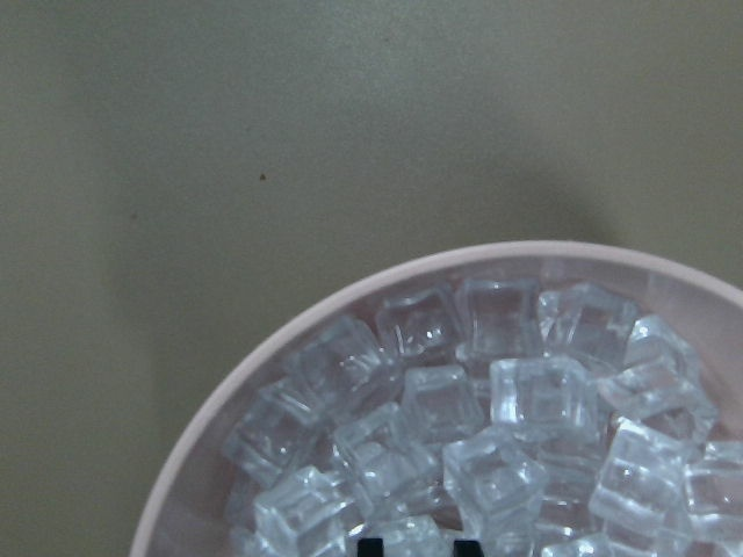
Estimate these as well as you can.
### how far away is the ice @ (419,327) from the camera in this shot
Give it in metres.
0.17 metres

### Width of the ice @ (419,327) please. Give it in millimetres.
26 millimetres

